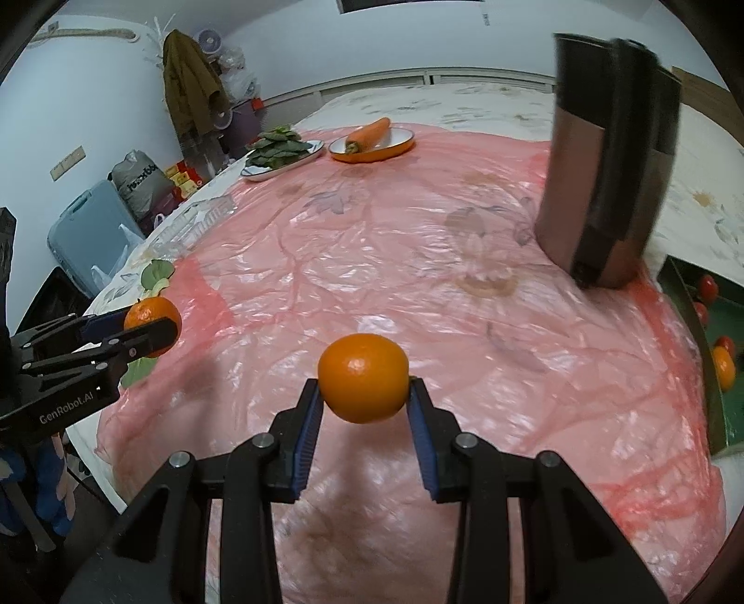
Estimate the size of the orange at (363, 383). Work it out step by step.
Physical span ≈ 3.5 cm
Edges: (363, 333), (363, 423)
Span in the image = 423 - 333 = 90 px
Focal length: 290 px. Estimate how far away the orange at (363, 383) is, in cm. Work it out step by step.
Depth = focal length * physical span / span in the image = 290 * 3.5 / 90 = 11.3 cm
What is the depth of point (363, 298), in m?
0.236
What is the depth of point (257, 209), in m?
0.403
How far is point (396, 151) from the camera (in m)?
0.456
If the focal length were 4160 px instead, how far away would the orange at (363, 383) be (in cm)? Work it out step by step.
Depth = focal length * physical span / span in the image = 4160 * 3.5 / 90 = 161.8 cm
